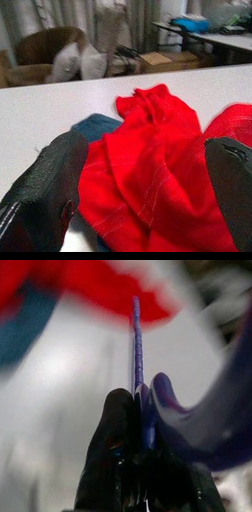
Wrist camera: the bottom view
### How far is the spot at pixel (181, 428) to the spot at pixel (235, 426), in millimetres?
Around 16 millimetres.

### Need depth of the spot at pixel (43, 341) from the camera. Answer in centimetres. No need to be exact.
Around 28 centimetres.

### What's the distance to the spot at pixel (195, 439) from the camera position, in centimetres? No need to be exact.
Around 7 centimetres.

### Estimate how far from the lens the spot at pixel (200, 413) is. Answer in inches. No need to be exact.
Around 3 inches.

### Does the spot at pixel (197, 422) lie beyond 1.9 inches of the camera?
Yes.

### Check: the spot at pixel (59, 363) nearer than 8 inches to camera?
No.

